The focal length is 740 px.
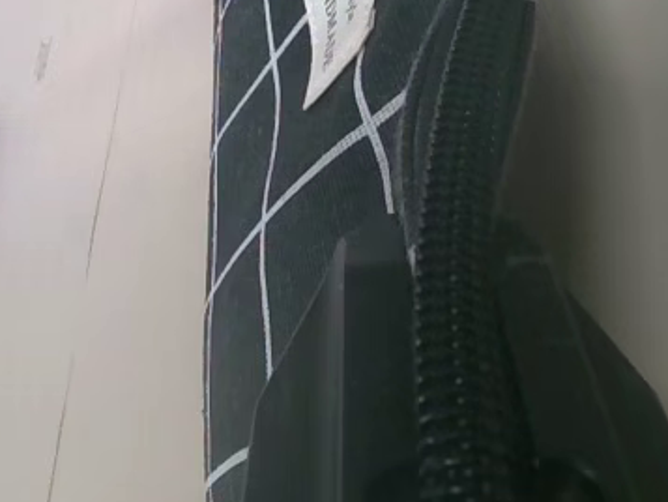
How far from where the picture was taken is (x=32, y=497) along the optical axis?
27.5cm

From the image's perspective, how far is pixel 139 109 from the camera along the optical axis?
0.28 m

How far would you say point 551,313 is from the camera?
6.9 centimetres

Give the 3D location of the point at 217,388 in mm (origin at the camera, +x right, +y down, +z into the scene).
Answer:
(-24, 29, 157)

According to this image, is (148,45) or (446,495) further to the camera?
(148,45)

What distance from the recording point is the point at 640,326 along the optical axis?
10.0cm

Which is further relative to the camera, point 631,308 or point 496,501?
point 631,308

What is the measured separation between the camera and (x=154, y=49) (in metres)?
0.28

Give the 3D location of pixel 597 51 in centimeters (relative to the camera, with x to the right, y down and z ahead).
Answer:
(4.3, -3.2, 11.6)

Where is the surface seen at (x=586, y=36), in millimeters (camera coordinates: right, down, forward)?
(42, -36, 119)

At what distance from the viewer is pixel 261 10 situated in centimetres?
17.5

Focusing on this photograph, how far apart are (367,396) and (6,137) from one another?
0.48m

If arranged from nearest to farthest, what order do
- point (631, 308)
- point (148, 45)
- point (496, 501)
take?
point (496, 501), point (631, 308), point (148, 45)

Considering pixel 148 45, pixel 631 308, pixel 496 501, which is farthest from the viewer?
pixel 148 45

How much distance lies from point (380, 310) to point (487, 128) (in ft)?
0.08

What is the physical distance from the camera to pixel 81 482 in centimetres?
24.2

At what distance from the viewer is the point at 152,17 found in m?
0.29

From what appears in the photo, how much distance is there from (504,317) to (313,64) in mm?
89

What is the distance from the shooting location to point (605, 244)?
4.20 inches

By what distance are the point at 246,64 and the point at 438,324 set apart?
12.7cm

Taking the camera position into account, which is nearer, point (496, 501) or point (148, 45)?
point (496, 501)

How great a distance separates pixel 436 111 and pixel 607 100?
0.155ft
